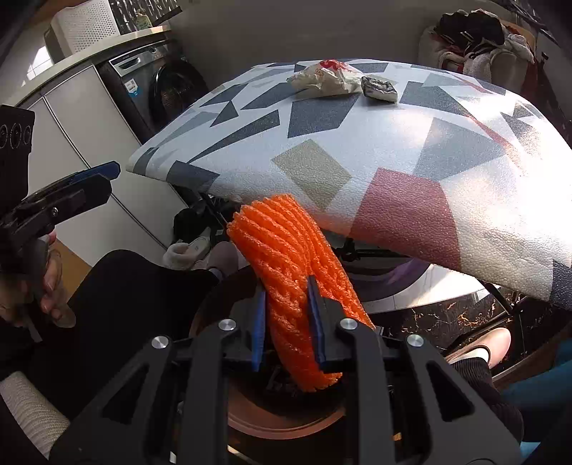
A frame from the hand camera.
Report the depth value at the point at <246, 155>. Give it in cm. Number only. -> 23.6
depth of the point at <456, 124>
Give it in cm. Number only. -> 18.6
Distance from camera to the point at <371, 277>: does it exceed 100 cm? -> No
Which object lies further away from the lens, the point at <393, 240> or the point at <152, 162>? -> point at <152, 162>
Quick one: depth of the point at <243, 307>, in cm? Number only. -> 9.1
